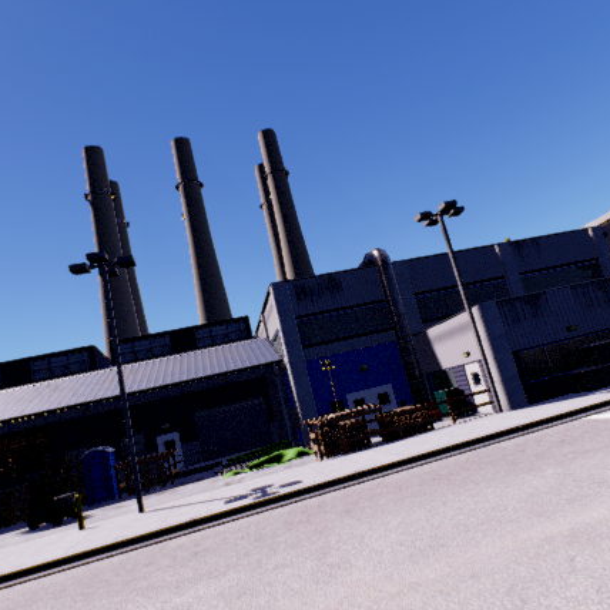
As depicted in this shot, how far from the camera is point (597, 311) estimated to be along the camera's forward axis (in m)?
22.2

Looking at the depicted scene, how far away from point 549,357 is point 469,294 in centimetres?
969

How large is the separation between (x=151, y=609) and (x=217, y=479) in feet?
52.1

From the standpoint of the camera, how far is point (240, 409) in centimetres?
3336

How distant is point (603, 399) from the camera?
1624 centimetres

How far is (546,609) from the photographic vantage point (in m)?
4.63

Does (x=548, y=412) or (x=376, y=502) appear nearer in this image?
(x=376, y=502)

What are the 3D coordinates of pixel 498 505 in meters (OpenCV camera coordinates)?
(3.63, 3.77, 8.35)

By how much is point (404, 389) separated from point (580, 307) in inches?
425

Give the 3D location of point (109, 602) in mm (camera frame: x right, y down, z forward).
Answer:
(-3615, 5523, 8454)

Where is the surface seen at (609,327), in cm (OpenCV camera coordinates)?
(1512, 114, 2212)

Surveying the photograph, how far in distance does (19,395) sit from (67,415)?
3.27 metres

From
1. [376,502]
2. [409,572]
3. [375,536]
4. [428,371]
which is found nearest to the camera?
[409,572]

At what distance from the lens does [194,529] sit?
496 inches

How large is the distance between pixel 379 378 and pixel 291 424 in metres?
6.07

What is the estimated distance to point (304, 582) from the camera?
703 cm

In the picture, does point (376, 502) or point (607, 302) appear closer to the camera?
point (376, 502)

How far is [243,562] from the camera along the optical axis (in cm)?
881

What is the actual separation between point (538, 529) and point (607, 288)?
66.5 feet

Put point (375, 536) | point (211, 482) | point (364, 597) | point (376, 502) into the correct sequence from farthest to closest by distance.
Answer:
1. point (211, 482)
2. point (376, 502)
3. point (375, 536)
4. point (364, 597)

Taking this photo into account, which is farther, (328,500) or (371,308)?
(371,308)

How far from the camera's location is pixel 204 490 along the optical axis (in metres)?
19.8

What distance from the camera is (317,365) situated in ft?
90.0
